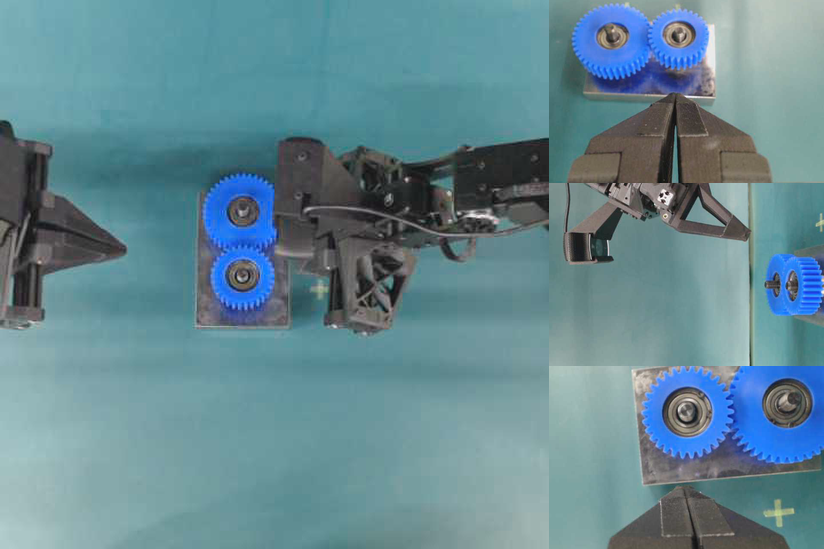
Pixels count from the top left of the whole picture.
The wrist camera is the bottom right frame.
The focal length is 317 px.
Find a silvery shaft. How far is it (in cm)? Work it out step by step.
Location: (686, 410)
Edges: (687, 402), (687, 422)
Span in the image = 422 - 402 = 20 px
Physical span ≈ 1.3 cm
Depth = focal length × physical span / span in the image = 317 × 1.3 / 20 = 20.6 cm
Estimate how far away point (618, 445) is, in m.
0.29
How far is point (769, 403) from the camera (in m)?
0.22
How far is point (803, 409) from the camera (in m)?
0.22
